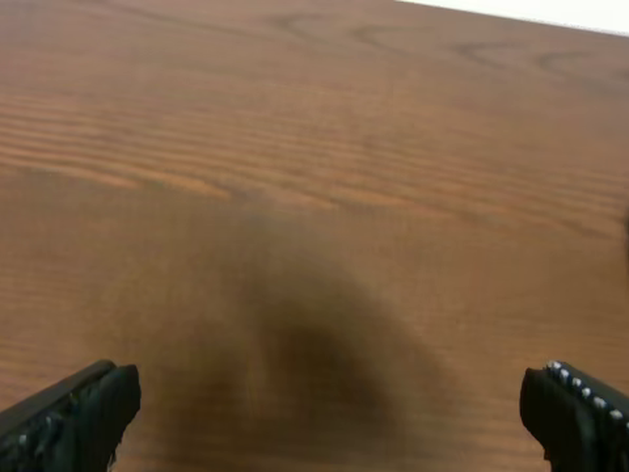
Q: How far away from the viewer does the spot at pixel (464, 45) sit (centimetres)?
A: 45.6
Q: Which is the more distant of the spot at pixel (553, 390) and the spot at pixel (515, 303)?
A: spot at pixel (515, 303)
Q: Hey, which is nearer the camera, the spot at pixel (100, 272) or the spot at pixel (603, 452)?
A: spot at pixel (603, 452)
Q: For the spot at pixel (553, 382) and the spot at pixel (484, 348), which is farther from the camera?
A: spot at pixel (484, 348)
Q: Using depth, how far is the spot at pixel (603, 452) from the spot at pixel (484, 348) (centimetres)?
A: 17.4
